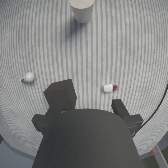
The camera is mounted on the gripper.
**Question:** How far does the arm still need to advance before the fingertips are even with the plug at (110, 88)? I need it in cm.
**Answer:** Approx. 6.5 cm.

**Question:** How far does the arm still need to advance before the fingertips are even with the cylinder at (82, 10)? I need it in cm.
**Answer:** Approx. 1.3 cm.

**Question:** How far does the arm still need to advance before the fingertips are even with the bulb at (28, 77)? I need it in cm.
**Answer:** Approx. 5.1 cm.

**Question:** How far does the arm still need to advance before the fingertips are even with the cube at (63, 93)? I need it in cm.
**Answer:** Approx. 2.5 cm.

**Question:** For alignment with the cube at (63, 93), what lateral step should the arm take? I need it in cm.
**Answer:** 4.4 cm to the left, roughly.

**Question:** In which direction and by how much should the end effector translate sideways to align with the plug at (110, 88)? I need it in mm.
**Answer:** My estimate is 52 mm to the right.

